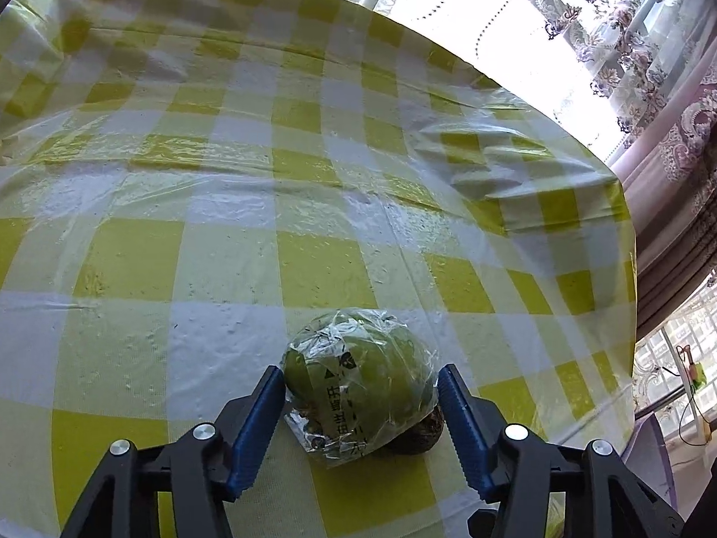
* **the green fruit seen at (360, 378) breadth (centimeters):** 5.7
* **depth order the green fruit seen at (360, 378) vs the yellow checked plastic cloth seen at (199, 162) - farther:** yellow checked plastic cloth
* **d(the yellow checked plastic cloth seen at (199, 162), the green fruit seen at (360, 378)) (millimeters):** 196
